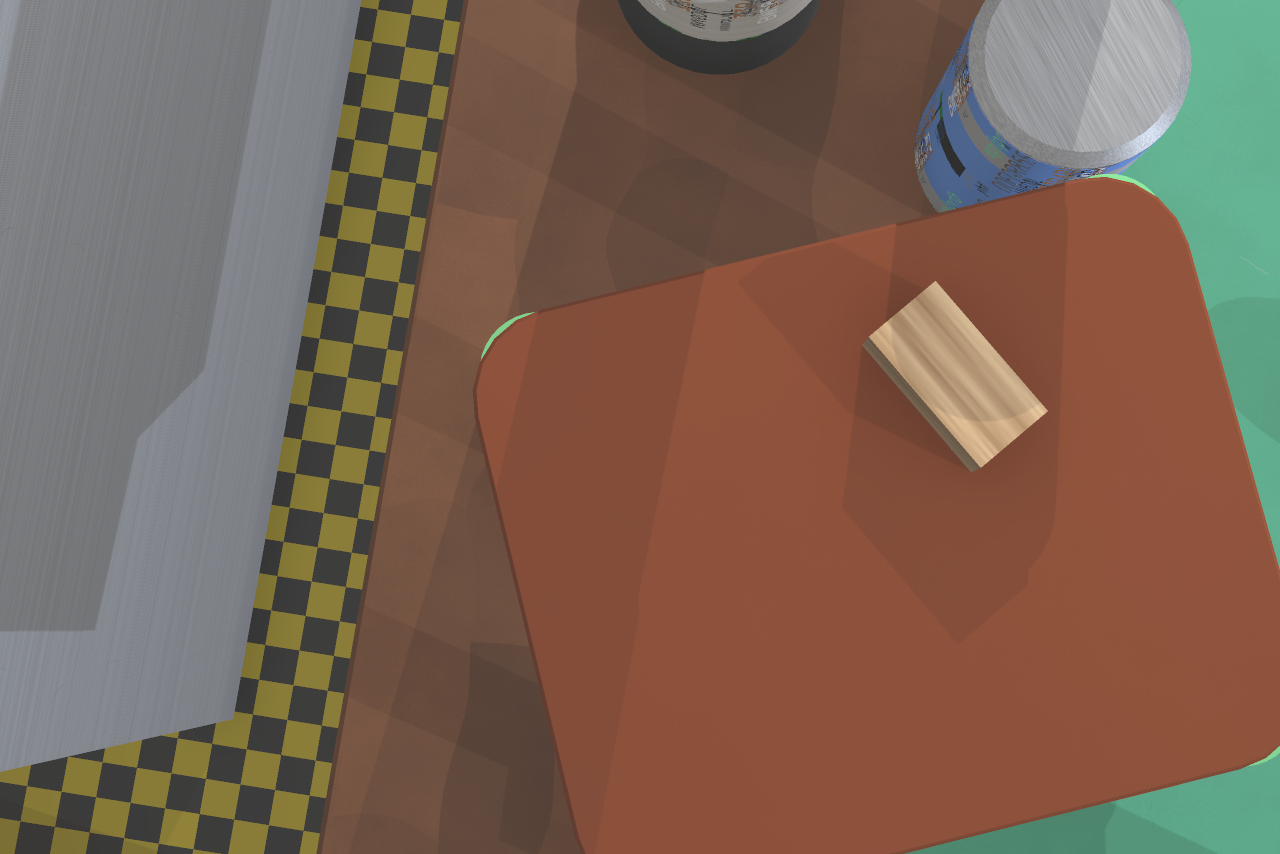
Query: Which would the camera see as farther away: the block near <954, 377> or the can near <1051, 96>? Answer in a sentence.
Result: The can is farther.
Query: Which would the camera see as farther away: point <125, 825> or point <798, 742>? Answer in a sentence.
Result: Point <125, 825> is farther.
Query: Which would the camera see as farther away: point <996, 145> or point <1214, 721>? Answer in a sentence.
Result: Point <996, 145> is farther.
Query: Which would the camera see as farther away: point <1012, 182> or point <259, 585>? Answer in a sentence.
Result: Point <259, 585> is farther.
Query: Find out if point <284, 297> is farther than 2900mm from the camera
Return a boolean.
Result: false
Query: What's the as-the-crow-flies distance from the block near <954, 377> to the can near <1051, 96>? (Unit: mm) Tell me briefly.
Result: Around 145mm.
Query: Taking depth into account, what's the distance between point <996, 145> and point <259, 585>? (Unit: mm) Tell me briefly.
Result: Roughly 995mm in a straight line.
